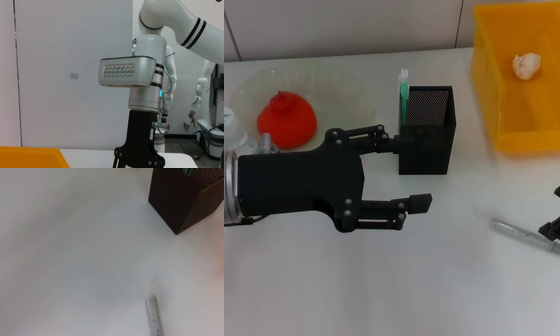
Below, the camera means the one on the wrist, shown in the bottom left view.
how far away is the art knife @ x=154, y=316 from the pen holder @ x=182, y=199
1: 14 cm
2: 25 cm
1

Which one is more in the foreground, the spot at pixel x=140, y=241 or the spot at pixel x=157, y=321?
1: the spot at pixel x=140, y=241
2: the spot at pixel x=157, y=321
2

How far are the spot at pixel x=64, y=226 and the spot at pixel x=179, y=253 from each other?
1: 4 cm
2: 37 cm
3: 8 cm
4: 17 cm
4

